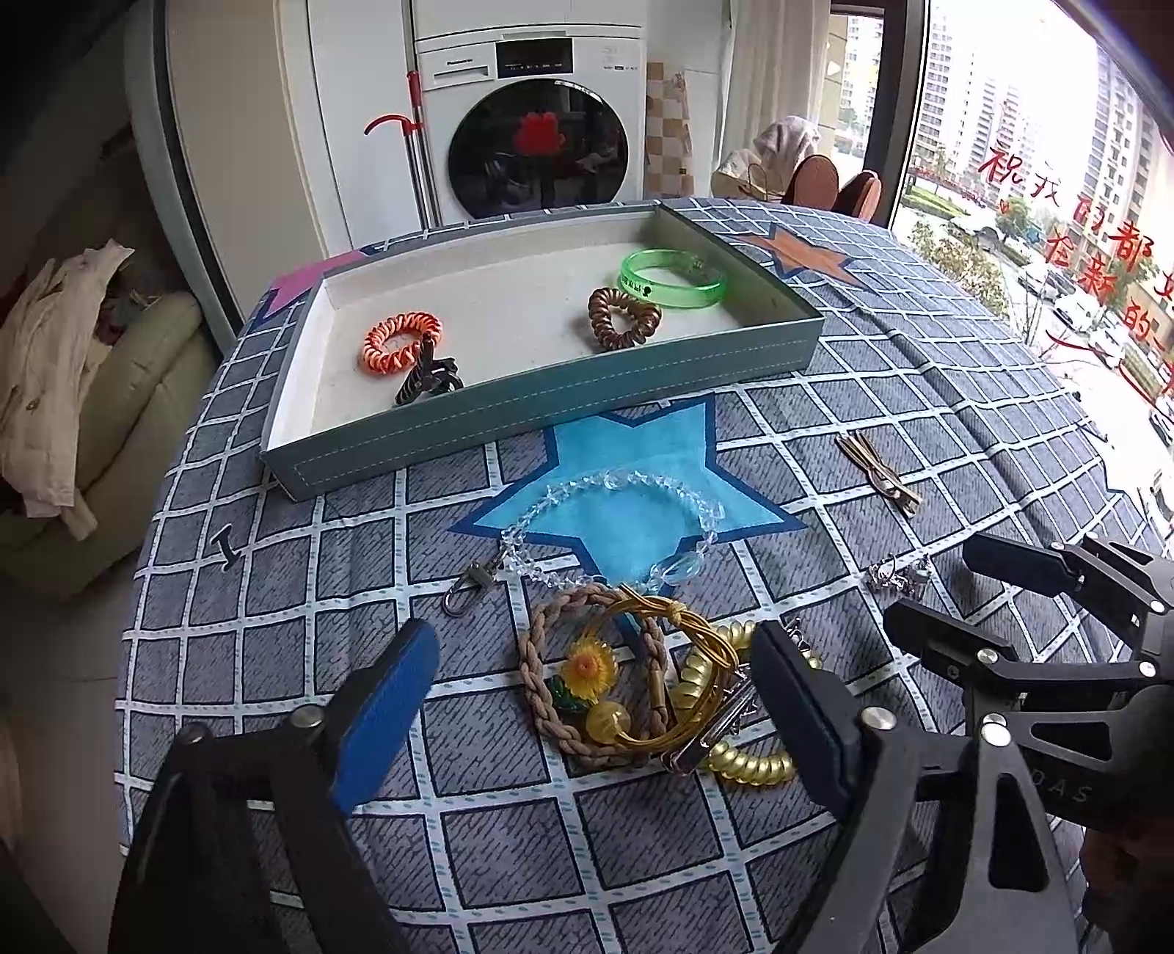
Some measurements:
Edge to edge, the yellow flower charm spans 17 mm.
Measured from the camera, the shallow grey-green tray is 190 mm away.
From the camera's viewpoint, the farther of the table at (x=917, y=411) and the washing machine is the washing machine.
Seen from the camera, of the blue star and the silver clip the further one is the blue star.
